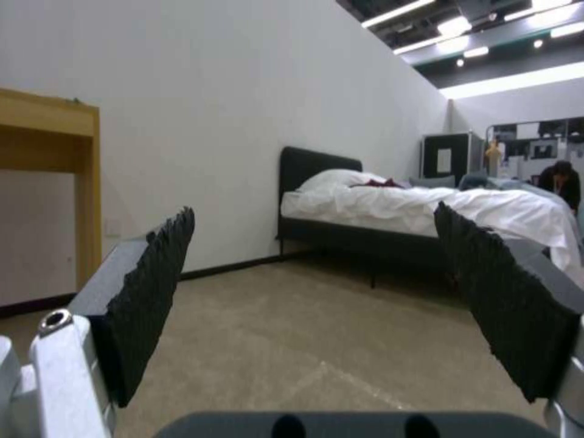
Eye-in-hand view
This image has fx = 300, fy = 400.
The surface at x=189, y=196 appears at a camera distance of 2.11 meters.
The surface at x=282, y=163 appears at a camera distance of 2.74 meters.
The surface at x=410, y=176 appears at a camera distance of 4.95 meters.
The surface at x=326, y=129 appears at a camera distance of 3.24 meters.
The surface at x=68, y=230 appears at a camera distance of 1.64 meters.
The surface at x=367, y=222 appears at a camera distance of 2.15 meters.
